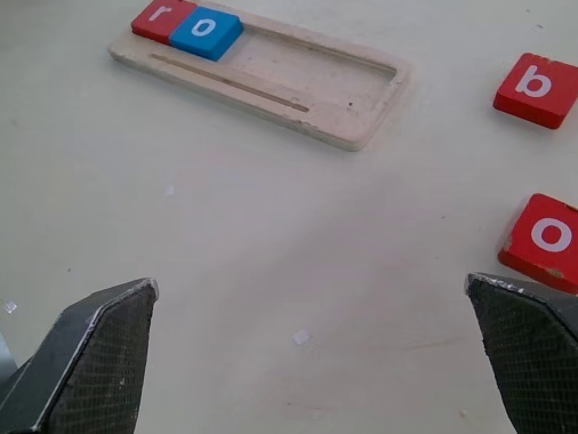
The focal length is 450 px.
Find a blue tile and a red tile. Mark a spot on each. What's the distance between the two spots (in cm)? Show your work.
Blue tile: at (208, 32), depth ≈ 25.3 cm
Red tile: at (555, 244), depth ≈ 16.5 cm
Gap in the image plane ≈ 18.8 cm
Depth gap = 25.3 - 16.5 = 8.8 cm
Total distance = sqrt(gap in the image plane^2 + depth gap^2) = sqrt(18.8^2 + 8.8^2) = 20.8 cm
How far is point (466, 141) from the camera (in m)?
0.201
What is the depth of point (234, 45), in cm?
25.7
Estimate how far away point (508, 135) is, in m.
0.198
